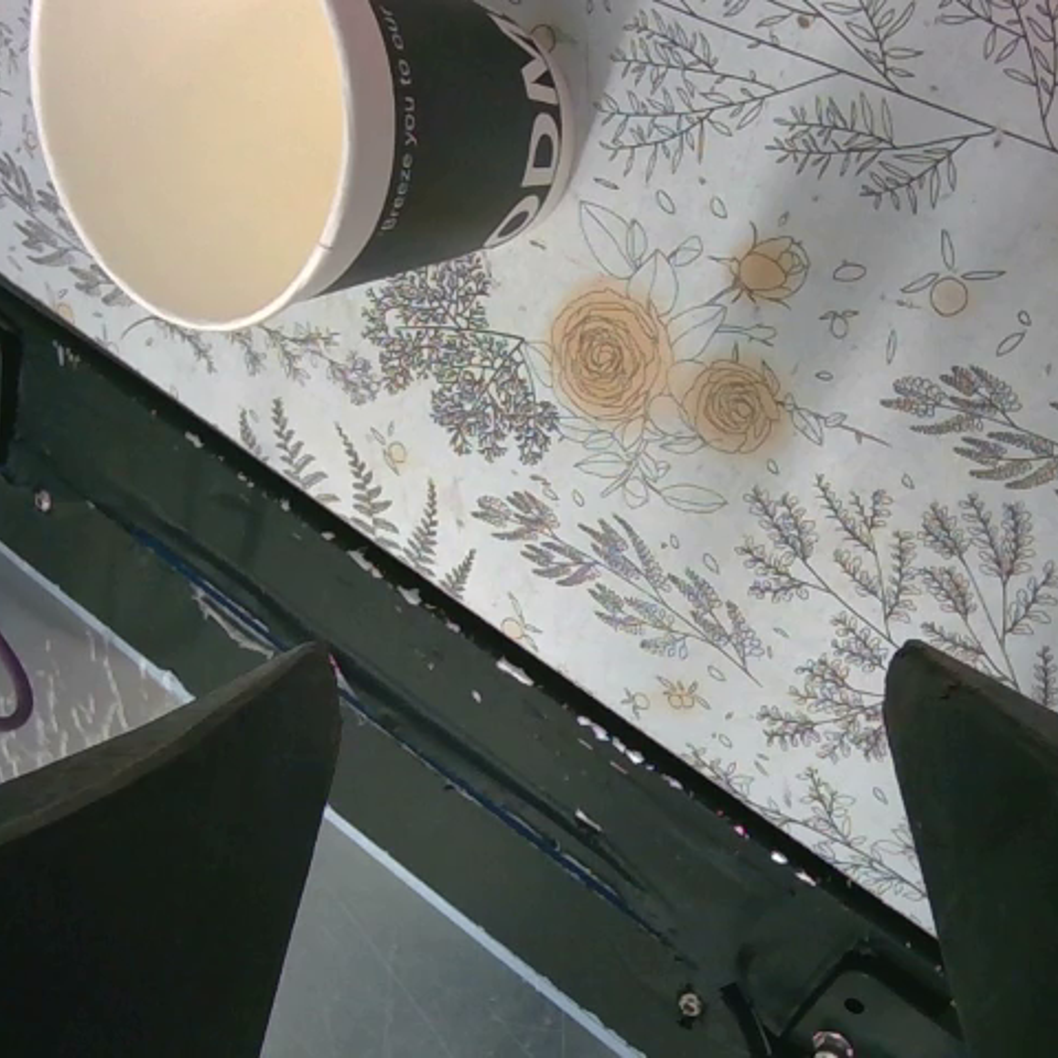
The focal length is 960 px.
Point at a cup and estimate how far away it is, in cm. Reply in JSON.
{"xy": [305, 144], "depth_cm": 18.2}
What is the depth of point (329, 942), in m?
0.439
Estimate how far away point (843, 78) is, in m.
0.232
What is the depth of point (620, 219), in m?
0.269
